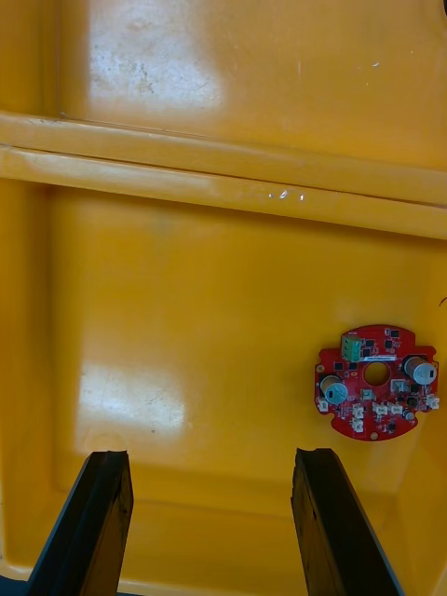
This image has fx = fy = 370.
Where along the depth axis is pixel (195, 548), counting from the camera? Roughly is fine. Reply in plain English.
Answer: The camera depth at pixel (195, 548) is 12 in.
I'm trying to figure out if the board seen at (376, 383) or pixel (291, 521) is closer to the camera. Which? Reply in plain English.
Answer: Weighing the board seen at (376, 383) against pixel (291, 521) for camera distance, the nearer is the board seen at (376, 383).
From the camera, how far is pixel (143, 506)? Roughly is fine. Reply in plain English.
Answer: From where the picture was taken, pixel (143, 506) is about 13 in away.
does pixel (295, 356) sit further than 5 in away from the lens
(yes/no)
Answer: yes
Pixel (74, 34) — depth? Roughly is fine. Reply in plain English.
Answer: The camera depth at pixel (74, 34) is 9 in.
